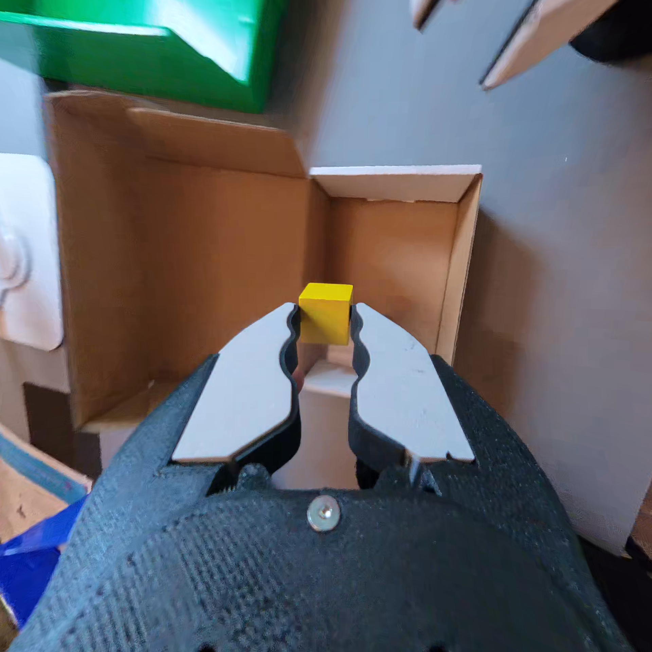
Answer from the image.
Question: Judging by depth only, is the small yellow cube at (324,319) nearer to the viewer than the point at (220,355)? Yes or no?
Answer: no

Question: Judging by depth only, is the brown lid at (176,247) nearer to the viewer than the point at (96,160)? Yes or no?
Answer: no

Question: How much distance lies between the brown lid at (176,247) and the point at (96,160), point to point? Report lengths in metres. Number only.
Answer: 0.054

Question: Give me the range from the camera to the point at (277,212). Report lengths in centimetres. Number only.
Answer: 18.4

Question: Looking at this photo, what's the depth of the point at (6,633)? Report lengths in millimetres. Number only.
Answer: 2199

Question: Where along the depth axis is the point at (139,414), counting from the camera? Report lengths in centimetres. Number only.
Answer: 15.9

